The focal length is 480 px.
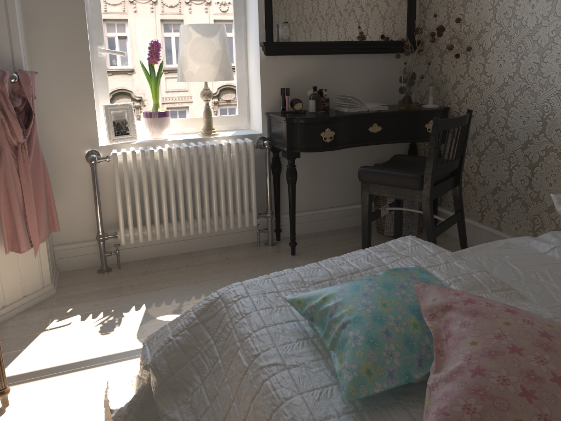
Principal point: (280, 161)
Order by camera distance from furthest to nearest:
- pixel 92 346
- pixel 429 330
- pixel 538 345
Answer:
pixel 92 346 > pixel 429 330 > pixel 538 345

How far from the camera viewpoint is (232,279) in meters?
2.57

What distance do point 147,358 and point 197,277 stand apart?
4.16 ft

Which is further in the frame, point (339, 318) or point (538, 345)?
point (339, 318)

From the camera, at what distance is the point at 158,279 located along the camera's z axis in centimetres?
258

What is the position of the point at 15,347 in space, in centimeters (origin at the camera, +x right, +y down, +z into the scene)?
(-109, 76, 199)

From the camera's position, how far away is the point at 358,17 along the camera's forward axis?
121 inches

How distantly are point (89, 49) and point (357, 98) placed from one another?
1.52 m

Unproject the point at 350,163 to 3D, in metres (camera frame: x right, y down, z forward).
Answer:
(0.47, 0.01, 3.25)

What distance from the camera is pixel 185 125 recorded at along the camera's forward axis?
10.1 feet

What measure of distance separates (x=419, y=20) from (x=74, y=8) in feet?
6.98

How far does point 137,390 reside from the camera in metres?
1.54

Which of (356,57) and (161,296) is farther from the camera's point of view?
(356,57)

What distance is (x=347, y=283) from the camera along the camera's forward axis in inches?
42.9

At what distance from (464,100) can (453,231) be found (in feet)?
2.74

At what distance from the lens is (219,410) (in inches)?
43.3

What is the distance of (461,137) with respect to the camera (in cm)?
243

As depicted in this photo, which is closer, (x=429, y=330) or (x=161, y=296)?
(x=429, y=330)

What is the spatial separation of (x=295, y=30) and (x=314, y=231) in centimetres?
130

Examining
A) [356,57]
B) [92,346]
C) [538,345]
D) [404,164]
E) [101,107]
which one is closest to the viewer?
[538,345]

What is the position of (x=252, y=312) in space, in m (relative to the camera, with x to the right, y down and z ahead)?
(-0.07, 0.38, 1.22)

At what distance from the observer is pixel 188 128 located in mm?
3073

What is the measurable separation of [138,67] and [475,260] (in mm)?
2202
